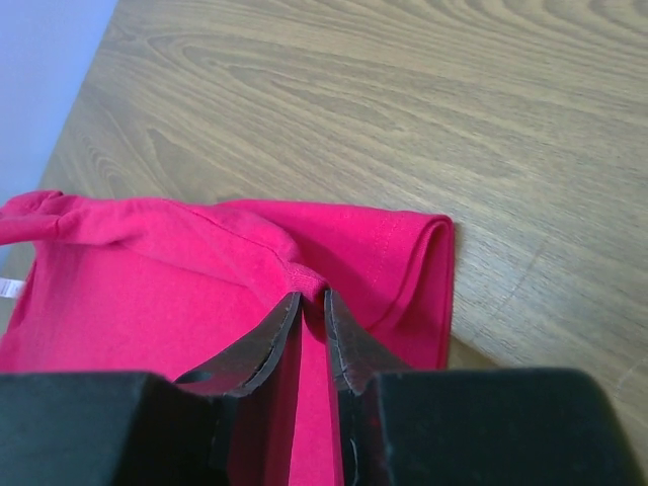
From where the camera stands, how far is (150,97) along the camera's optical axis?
45.1 cm

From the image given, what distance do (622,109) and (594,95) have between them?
1.2 centimetres

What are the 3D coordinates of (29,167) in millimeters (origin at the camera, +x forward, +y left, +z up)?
(737, 552, 146)

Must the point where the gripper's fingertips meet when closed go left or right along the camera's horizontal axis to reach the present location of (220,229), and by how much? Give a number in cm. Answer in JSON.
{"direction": "left", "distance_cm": 6.3}

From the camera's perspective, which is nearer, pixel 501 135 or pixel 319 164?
pixel 501 135

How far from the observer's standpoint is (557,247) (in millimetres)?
150

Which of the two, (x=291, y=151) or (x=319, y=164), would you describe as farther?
(x=291, y=151)

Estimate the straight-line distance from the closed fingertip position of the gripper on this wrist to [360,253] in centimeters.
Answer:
5.8

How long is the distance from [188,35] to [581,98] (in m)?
0.40

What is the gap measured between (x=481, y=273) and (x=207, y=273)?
0.19m

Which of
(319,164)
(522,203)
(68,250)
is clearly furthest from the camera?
(68,250)

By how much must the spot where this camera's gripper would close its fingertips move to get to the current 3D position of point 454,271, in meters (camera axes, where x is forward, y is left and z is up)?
(0.024, -0.061, 0.008)

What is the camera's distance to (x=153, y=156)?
406 mm

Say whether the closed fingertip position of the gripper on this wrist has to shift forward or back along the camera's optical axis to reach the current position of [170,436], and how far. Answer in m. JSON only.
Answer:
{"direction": "back", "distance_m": 0.111}

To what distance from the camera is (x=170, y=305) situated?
311 millimetres

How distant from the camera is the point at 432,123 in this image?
199 mm

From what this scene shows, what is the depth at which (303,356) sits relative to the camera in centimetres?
20.9

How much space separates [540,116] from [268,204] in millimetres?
158

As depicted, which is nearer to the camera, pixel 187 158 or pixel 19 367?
pixel 187 158

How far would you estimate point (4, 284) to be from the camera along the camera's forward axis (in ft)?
1.79

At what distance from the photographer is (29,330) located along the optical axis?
20.10 inches

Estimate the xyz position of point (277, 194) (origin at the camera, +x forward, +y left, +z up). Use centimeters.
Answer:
(26.3, 3.1, 3.3)

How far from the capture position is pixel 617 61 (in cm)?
15.2

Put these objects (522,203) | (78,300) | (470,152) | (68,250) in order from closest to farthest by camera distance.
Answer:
(522,203)
(470,152)
(78,300)
(68,250)

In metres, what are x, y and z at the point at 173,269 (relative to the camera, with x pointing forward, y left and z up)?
(0.320, 0.122, -0.019)

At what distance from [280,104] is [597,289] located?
8.90 inches

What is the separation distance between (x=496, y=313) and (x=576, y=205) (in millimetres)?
51
